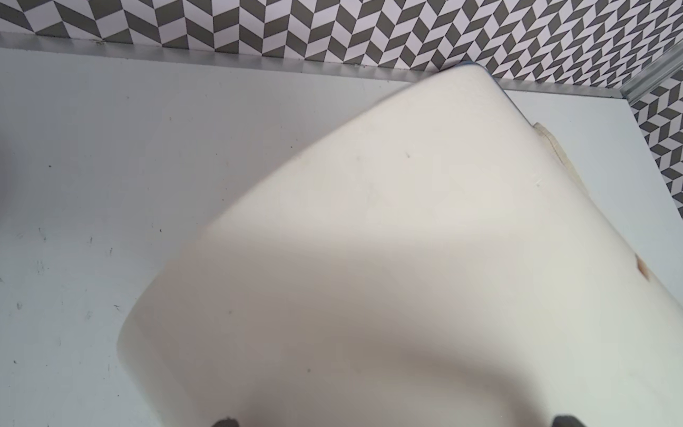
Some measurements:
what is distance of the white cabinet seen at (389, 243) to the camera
3.8 inches.
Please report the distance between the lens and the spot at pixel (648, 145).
23.8 inches.
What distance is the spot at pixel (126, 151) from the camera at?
13.5 inches.
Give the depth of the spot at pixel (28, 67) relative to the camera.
13.5 inches.
